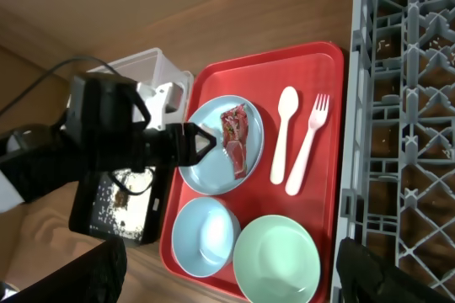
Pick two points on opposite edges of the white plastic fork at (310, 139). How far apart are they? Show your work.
Physical span: about 16.1 cm
Edges: (291, 195), (326, 94)
Apparent span = sqrt((326 - 291)^2 + (195 - 94)^2) = 107 px
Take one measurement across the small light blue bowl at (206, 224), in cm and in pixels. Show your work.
Physical span: about 11.9 cm
Edges: (192, 276), (215, 199)
Apparent span = sqrt((215 - 192)^2 + (276 - 199)^2) = 80 px
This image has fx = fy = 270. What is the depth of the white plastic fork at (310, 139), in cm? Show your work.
Depth = focal length * physical span / apparent span = 270 * 16.1 / 107 = 40.6 cm
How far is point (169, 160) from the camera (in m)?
0.402
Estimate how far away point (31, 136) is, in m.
0.290
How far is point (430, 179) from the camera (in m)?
0.312
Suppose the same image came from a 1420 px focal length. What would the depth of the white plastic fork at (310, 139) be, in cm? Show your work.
Depth = focal length * physical span / apparent span = 1420 * 16.1 / 107 = 213.7 cm
